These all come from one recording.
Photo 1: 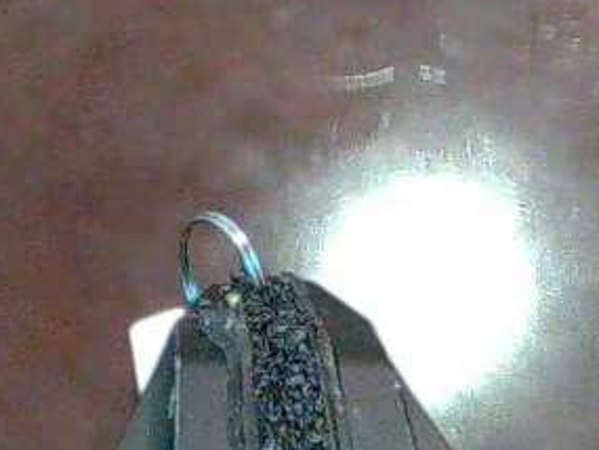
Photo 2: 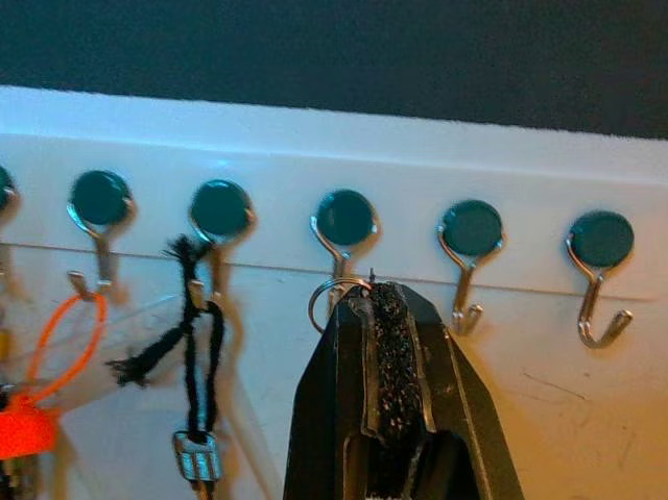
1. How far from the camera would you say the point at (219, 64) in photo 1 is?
I'd say 16.0 cm.
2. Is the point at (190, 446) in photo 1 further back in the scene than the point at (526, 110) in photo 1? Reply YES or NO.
NO
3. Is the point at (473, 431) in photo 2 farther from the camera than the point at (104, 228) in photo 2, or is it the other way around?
the point at (104, 228) in photo 2
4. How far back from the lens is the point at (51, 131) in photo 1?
It's about 15.4 cm away.
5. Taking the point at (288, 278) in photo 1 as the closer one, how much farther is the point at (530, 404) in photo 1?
2.5 cm behind.
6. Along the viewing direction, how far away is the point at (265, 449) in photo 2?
Maybe 15.1 cm.
